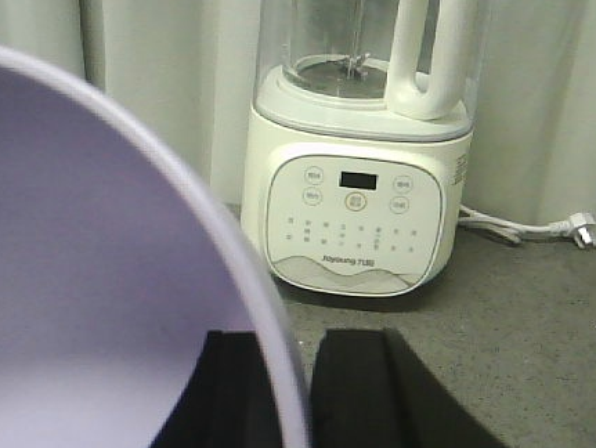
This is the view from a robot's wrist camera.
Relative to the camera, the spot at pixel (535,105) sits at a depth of 72.1 cm.
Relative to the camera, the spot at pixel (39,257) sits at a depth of 15.4 cm.
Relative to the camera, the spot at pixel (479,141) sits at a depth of 74.0 cm.
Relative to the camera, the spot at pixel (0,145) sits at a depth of 13.4 cm.
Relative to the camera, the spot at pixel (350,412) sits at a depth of 9.5 cm.
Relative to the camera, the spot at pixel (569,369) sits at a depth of 57.4 cm.
